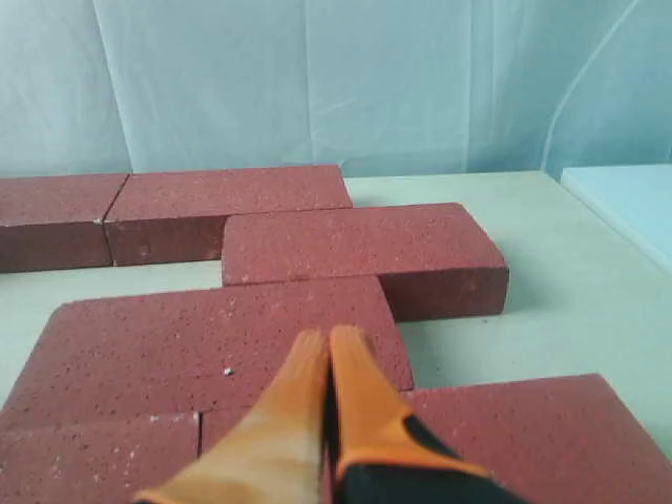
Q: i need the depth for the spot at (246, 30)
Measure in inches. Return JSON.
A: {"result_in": 24.1}
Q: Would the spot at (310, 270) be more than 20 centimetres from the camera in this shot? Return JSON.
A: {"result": true}
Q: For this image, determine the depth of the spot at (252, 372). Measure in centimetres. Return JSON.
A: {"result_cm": 31.2}
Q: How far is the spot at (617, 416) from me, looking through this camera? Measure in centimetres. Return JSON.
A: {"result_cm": 28.0}
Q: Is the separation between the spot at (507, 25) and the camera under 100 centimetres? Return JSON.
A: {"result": true}
